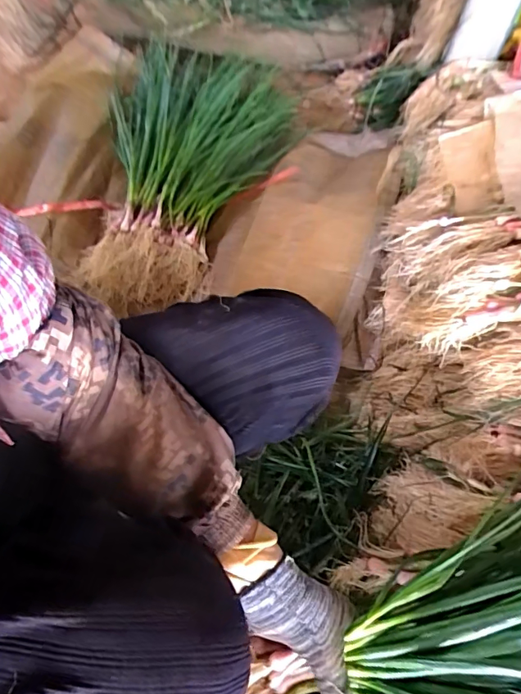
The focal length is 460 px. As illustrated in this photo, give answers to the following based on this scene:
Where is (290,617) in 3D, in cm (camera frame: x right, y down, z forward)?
(2.3, 21.3, 35.5)

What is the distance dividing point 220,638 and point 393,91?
3.456ft

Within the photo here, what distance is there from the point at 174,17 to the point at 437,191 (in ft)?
3.69

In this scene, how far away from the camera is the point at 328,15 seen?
136.9 centimetres

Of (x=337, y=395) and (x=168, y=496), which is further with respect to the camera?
(x=337, y=395)

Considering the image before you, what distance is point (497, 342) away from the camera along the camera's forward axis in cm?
59.5

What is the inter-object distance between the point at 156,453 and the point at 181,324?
0.365 ft

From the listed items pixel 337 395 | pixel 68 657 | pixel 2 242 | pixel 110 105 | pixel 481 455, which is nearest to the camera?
pixel 68 657

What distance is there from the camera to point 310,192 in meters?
0.86

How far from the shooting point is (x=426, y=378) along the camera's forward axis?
2.294 feet

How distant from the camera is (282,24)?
1.34 metres

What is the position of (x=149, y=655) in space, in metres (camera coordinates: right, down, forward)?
(-0.050, 0.139, 0.200)

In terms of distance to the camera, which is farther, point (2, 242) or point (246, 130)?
point (246, 130)

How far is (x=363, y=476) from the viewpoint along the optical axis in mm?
690

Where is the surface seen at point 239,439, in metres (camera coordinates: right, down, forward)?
(-0.018, 0.081, 0.395)

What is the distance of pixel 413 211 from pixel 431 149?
0.11m

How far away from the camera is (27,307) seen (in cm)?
27.4

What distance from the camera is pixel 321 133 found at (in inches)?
41.42

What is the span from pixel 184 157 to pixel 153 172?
62mm

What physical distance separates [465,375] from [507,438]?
9.6 centimetres

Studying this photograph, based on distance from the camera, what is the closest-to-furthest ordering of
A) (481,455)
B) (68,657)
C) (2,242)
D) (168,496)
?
(68,657) < (2,242) < (168,496) < (481,455)

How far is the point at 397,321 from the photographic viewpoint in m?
0.72

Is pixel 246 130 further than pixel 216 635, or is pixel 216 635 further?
pixel 246 130
